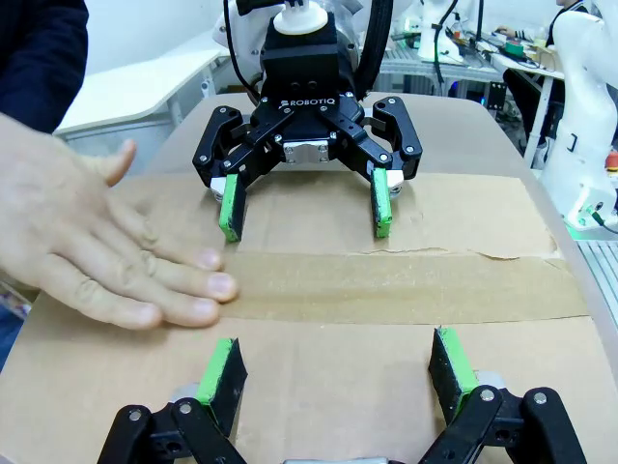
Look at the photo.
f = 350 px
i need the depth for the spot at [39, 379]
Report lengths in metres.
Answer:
About 0.132 metres
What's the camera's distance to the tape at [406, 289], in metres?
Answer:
About 0.171 metres
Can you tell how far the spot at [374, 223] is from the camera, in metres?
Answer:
About 0.222 metres
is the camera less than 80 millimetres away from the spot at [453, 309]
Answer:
No
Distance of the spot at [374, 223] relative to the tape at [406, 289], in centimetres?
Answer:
About 6.3 centimetres
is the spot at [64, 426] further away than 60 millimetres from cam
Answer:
Yes
